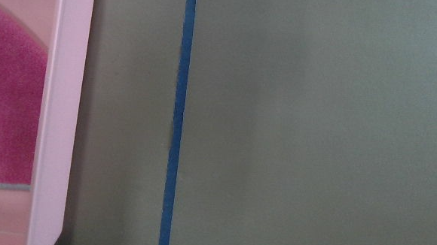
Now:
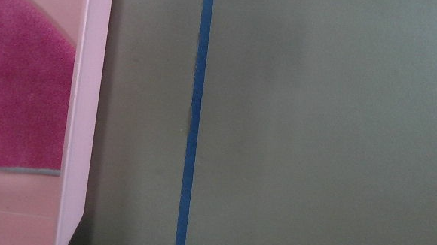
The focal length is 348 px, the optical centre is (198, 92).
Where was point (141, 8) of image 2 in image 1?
[122, 21]
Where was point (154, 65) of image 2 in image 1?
[135, 79]
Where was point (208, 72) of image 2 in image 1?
[190, 85]
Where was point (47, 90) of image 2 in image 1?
[25, 104]
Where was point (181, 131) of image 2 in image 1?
[162, 146]
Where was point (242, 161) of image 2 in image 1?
[225, 177]
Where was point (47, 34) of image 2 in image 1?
[25, 47]
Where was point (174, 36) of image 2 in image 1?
[155, 49]
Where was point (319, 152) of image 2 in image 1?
[303, 166]
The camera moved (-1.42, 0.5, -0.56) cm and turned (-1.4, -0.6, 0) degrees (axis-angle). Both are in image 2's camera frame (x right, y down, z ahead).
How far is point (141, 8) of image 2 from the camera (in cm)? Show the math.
In image 1: (122, 21)
Lens distortion: small
Corrected for the turn = (122, 21) rotated by (1.4, 0.6, 0) degrees = (125, 12)
Parallax in x = 125 - 141 = -16 px
Pixels from centre = 125 - 198 = -73 px
Depth = (focal length * move right - pixels from centre * move ahead) / parallax = (348 * (-1.42) - (-73) * (-0.56)) / (-16) = (-494.16 - 40.88) / (-16) = -535.04 / (-16) = 33.4 cm
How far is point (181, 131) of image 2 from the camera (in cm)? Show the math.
In image 1: (162, 146)
Lens distortion: small
Corrected for the turn = (162, 146) rotated by (1.4, 0.6, 0) degrees = (166, 137)
Parallax in x = 166 - 181 = -15 px
Pixels from centre = 166 - 198 = -32 px
Depth = (focal length * move right - pixels from centre * move ahead) / parallax = (348 * (-1.42) - (-32) * (-0.56)) / (-15) = (-494.16 - 17.92) / (-15) = -512.08 / (-15) = 34.1 cm
